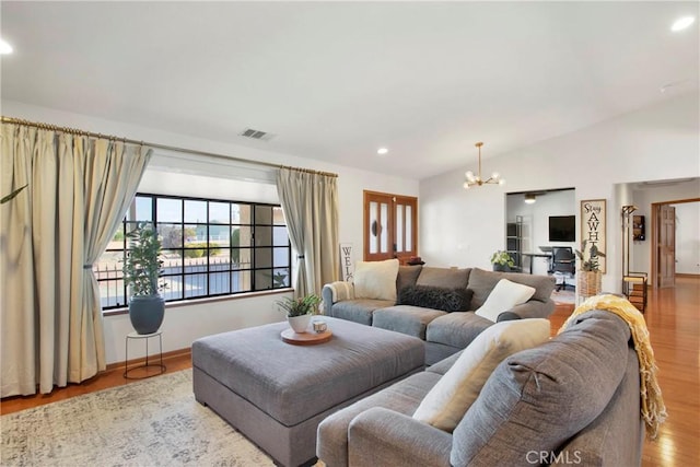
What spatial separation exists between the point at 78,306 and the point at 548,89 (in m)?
5.32

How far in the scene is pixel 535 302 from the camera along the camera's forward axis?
11.2 feet

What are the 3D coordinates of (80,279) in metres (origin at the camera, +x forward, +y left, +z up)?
(3.09, 2.36, -0.40)

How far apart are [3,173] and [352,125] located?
329 centimetres

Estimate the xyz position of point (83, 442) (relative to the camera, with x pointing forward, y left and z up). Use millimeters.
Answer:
(2203, 1660, -1302)

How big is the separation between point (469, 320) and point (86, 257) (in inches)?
139

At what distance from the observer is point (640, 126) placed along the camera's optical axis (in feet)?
17.1

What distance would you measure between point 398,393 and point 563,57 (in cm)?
354

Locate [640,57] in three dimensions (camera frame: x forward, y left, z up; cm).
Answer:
(362, -298, 180)

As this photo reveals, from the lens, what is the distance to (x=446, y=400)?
4.32 feet

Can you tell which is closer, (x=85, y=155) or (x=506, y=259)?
(x=85, y=155)

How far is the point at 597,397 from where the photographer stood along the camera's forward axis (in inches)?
36.3

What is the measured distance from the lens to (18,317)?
284 cm

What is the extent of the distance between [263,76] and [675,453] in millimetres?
3896

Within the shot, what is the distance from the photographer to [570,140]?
19.2ft

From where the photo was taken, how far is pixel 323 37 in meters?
2.69

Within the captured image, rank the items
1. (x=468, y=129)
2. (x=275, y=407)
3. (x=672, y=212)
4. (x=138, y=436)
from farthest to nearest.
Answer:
(x=672, y=212), (x=468, y=129), (x=138, y=436), (x=275, y=407)

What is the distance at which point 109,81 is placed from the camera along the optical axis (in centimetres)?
284

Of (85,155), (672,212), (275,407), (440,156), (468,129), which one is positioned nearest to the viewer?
(275,407)

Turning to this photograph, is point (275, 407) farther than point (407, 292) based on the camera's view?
No

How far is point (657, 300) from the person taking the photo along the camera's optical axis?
681 cm

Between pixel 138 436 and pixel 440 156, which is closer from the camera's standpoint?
pixel 138 436

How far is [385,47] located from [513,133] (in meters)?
3.47
